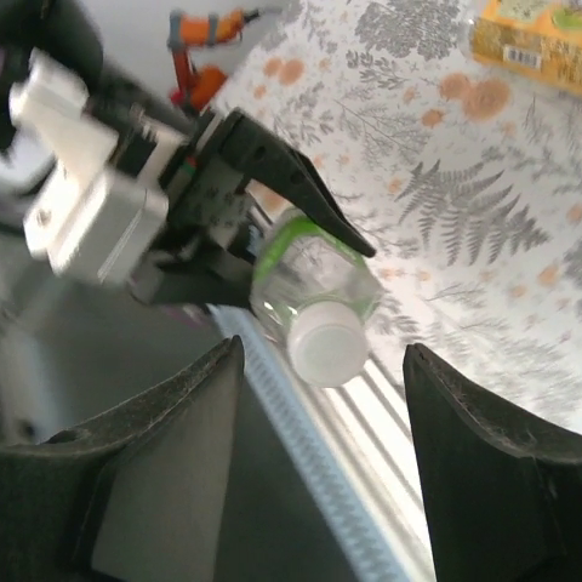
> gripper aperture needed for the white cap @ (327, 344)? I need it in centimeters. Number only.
3.1
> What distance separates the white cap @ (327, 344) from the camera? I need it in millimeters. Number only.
188
